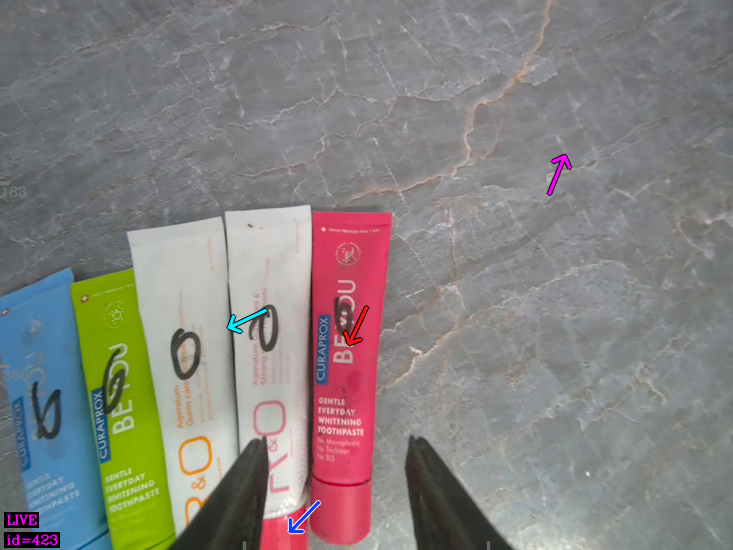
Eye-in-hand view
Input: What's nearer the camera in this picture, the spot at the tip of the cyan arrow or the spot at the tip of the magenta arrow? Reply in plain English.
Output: Closer: the spot at the tip of the cyan arrow
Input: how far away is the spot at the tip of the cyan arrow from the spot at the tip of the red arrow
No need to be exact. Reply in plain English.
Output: approx 6 cm
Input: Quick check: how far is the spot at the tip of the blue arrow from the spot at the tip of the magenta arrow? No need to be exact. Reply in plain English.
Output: About 25 cm, straight-line.
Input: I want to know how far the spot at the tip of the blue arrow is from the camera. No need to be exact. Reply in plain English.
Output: It's roughly 13 cm from the lens.
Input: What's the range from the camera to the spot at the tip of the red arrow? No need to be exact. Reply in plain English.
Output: Somewhere near 15 cm.
